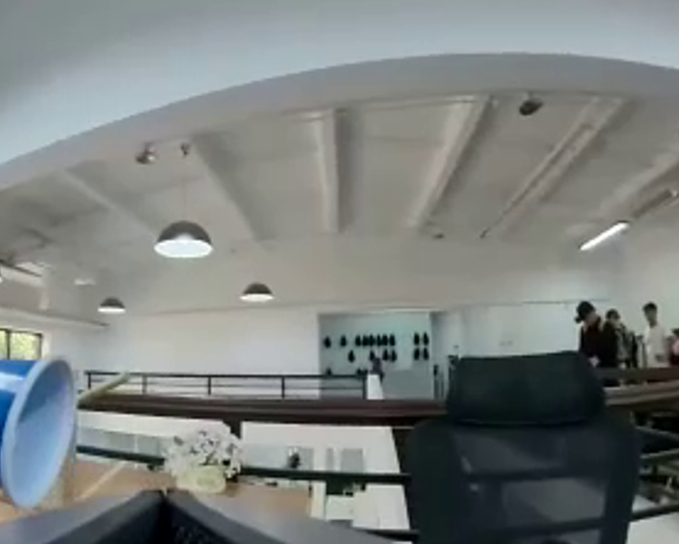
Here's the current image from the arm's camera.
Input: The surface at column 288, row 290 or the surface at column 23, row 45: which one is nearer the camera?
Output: surface at column 23, row 45
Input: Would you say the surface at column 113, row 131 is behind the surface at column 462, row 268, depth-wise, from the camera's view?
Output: No.
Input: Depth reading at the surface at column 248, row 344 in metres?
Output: 6.3
